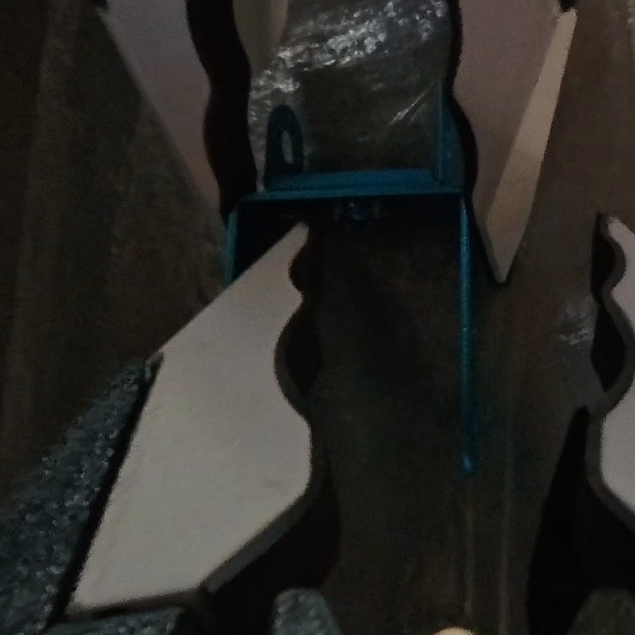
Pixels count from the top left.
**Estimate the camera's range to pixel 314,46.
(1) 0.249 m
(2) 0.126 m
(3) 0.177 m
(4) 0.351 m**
(3) 0.177 m

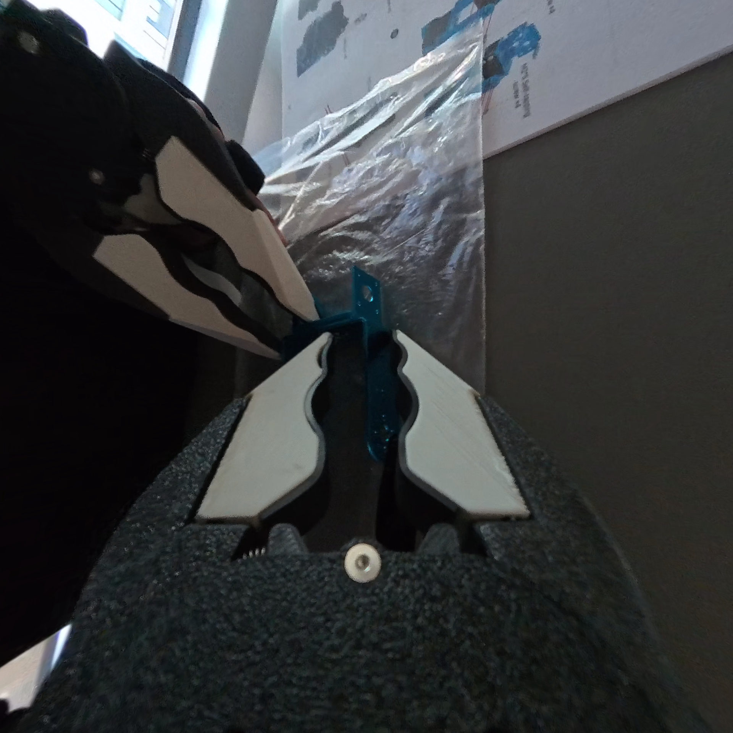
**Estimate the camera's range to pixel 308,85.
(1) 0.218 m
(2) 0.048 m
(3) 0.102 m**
(1) 0.218 m

